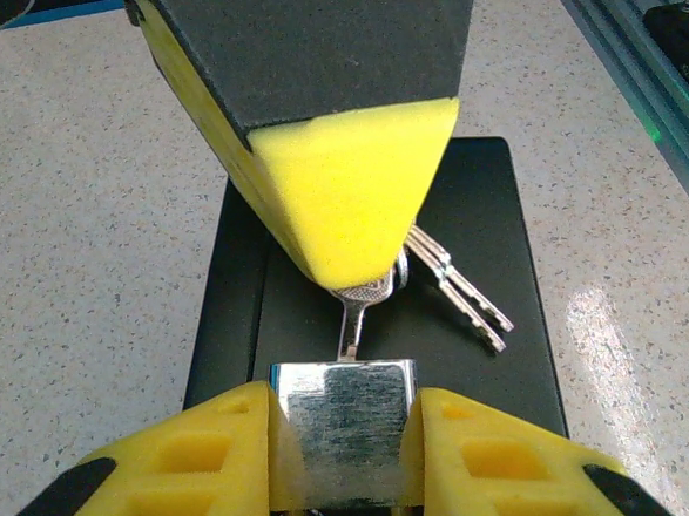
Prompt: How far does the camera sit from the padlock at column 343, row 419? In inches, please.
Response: 3.3

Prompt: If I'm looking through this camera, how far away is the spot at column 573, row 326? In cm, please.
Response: 28.7

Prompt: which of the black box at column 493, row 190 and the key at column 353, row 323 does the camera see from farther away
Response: black box

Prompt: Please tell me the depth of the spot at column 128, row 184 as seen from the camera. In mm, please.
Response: 387

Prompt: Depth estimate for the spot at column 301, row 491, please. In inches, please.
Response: 3.1

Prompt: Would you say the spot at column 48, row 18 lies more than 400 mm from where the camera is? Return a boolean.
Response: true

